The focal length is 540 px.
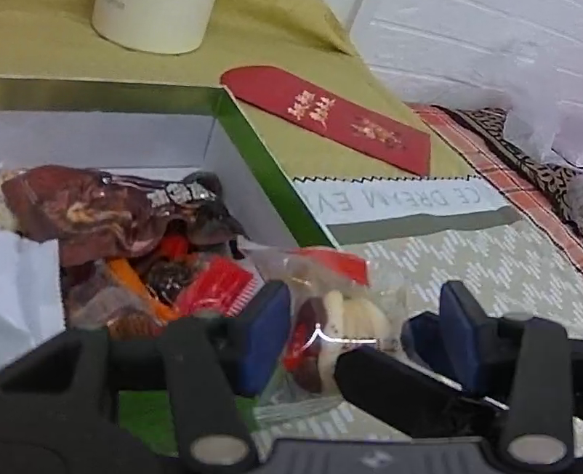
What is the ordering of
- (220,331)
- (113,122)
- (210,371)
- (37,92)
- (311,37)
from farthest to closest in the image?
(311,37)
(113,122)
(37,92)
(220,331)
(210,371)

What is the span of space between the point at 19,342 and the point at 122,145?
0.20 metres

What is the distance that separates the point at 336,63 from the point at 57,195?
465 mm

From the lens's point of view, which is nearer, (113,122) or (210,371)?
(210,371)

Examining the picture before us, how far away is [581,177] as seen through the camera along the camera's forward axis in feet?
2.58

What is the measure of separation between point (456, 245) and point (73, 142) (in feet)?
0.97

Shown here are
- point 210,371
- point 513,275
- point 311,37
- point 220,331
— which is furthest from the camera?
point 311,37

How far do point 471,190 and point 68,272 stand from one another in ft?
1.30

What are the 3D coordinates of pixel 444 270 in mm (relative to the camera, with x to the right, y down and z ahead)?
(113, 26, 394)

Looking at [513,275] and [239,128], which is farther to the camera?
[513,275]

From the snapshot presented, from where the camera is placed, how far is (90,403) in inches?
3.03

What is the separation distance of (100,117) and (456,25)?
692 millimetres

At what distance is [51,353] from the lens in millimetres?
90

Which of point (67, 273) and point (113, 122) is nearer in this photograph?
point (67, 273)

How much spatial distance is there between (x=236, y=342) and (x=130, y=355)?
0.069ft

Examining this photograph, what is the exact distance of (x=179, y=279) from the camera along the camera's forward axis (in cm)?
26.1

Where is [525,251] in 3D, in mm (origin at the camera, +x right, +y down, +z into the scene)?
(207, 16, 453)

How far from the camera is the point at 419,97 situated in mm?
907

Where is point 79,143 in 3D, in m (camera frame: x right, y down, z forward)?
(-0.139, -0.056, 0.329)

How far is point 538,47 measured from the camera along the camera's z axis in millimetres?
929

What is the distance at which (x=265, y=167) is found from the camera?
0.32m

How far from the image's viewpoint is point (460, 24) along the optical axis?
822 mm

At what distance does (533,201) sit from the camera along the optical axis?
710mm
